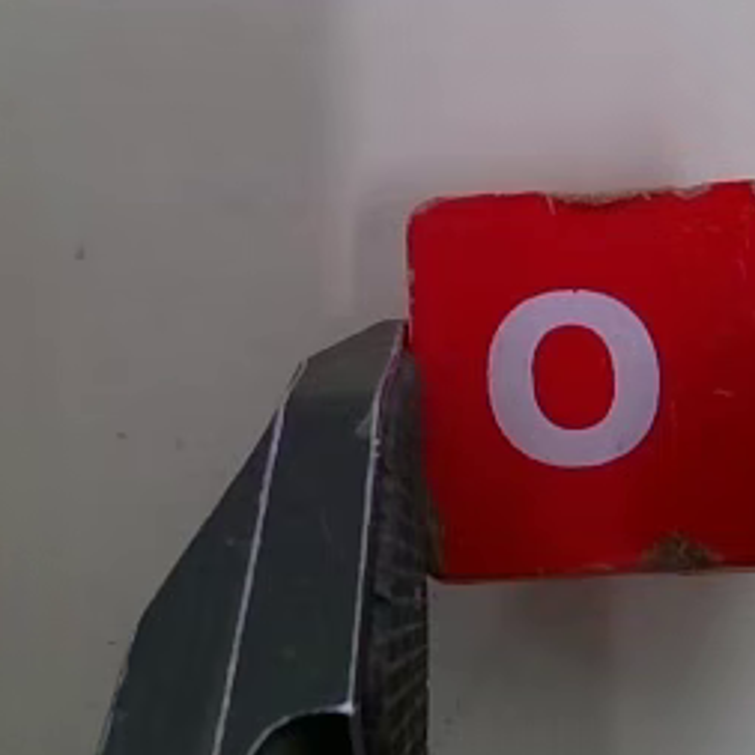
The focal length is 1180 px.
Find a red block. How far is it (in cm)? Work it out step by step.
Location: (607, 380)
Edges: (598, 200), (617, 570)
Size in the image = √((617 − 598)² + (570 − 200)²) = 370 px
Actual size ≈ 3.1 cm
Distance from the camera = focal length × actual size / size in the image = 1180 × 3.1 / 370 = 9.9 cm
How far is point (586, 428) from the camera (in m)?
0.097
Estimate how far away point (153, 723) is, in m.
0.060
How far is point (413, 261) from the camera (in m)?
0.102
